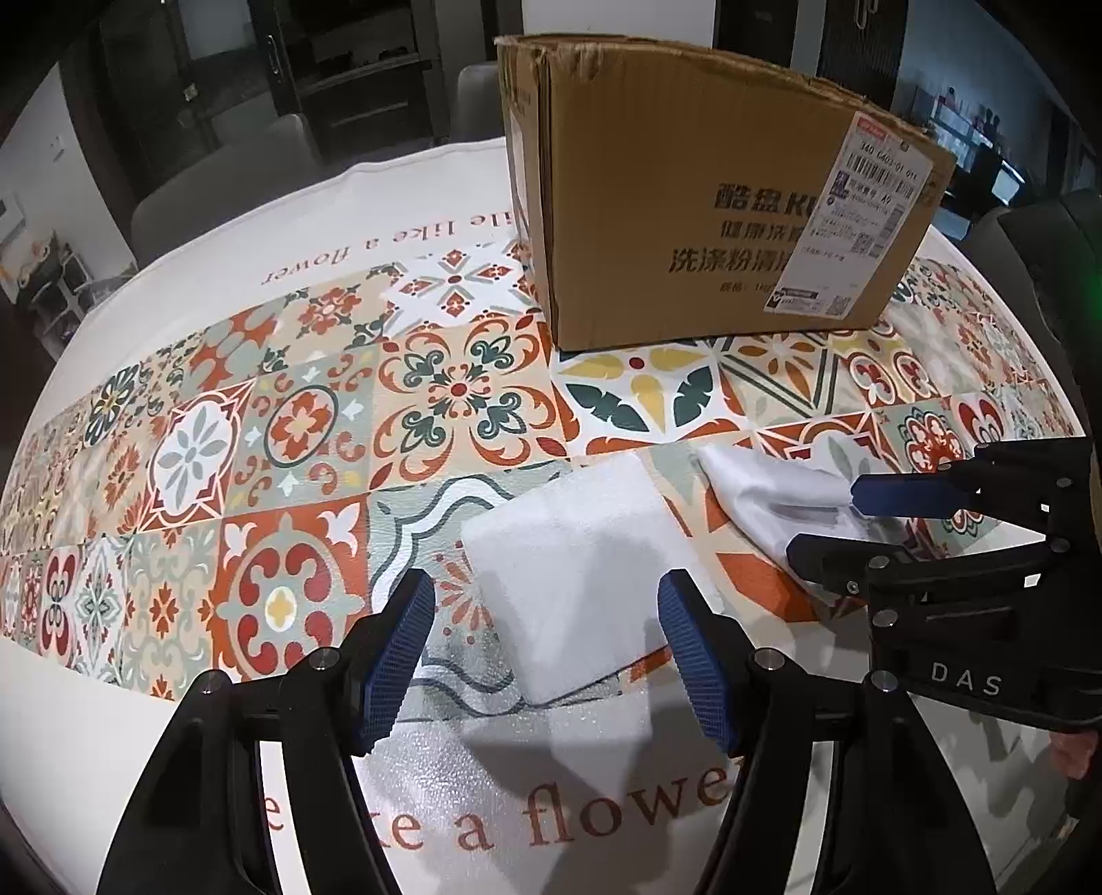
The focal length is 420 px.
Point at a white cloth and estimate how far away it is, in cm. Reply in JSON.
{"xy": [568, 564], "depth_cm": 15.6}
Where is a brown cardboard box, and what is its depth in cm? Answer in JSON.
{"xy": [671, 172], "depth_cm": 12.4}
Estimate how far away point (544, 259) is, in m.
0.17
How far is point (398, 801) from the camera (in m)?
0.11
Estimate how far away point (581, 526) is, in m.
0.16
